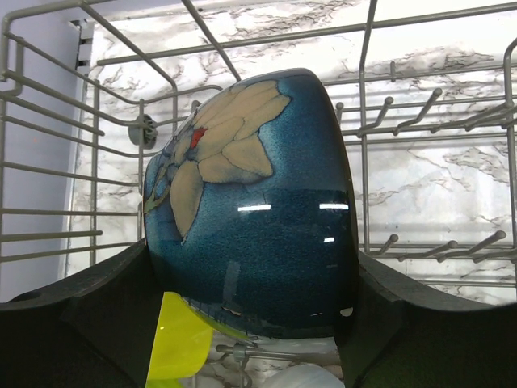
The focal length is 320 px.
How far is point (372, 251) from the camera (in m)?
0.293
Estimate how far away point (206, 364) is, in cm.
32.2
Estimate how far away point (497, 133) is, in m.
0.279
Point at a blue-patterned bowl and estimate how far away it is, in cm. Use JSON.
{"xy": [250, 212], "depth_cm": 9.7}
